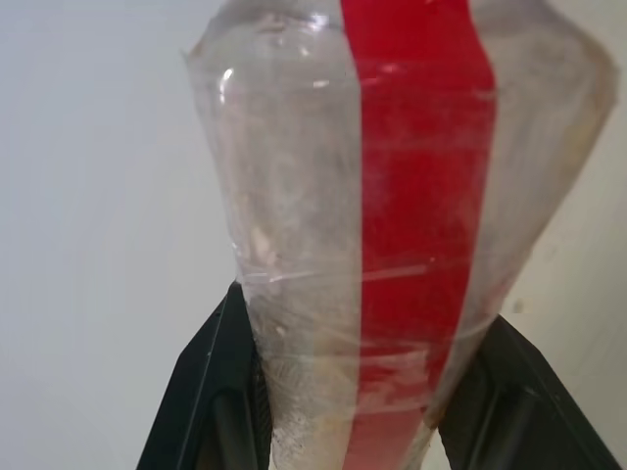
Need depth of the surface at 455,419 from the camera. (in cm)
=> 7.0 centimeters
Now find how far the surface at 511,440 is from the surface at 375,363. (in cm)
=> 2.7 centimeters
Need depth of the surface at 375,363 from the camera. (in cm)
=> 6.3 centimeters
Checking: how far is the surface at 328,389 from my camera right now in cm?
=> 6.6 centimeters
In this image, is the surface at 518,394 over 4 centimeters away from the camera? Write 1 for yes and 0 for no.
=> 1
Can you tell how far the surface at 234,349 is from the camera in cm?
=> 6.6 centimeters
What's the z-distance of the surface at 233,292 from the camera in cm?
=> 7.7 centimeters
